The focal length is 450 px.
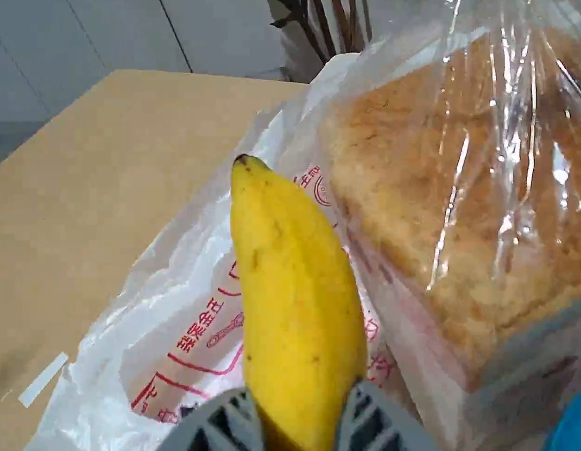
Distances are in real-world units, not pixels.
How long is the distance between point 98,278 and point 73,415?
16.4 centimetres

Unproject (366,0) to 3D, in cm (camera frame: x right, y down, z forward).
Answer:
(22.4, -67.3, 133.6)

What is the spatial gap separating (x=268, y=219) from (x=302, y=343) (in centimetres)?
3.6

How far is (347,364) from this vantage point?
0.111 meters

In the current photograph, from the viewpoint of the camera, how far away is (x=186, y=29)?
2.133 metres

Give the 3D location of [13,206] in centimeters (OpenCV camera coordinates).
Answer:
(-30.3, -2.4, 47.7)

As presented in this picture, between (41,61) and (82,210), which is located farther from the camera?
(41,61)

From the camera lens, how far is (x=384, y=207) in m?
0.149

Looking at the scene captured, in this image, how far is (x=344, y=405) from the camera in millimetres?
103

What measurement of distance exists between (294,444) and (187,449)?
0.027m

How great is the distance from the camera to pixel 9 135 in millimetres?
1980

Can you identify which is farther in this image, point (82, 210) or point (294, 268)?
point (82, 210)

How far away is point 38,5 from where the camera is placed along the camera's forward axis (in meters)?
2.015

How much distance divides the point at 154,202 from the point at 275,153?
195mm

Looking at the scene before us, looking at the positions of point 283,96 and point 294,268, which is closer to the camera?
point 294,268

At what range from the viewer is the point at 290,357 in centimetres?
10.7

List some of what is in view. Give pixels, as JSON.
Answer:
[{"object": "loaf", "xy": [539, 212]}]

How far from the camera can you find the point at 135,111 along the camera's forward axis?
0.541 meters
